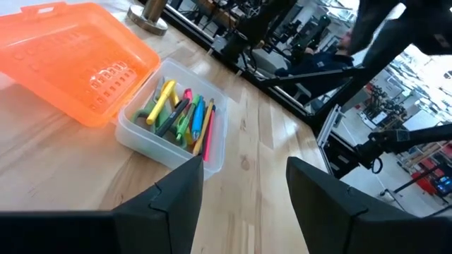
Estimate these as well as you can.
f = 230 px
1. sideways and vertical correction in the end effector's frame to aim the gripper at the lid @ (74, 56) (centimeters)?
left by 21.2 centimeters; up by 4.4 centimeters
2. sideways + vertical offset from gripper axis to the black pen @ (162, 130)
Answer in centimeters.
left by 9.1 centimeters; down by 4.3 centimeters
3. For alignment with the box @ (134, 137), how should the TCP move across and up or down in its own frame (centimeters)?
left by 10.9 centimeters; down by 3.5 centimeters
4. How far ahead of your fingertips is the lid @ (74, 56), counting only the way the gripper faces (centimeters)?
21.5 centimeters
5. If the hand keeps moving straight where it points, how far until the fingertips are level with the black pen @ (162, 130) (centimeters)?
17.0 centimeters
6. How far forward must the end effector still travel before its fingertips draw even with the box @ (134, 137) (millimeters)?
128 millimeters
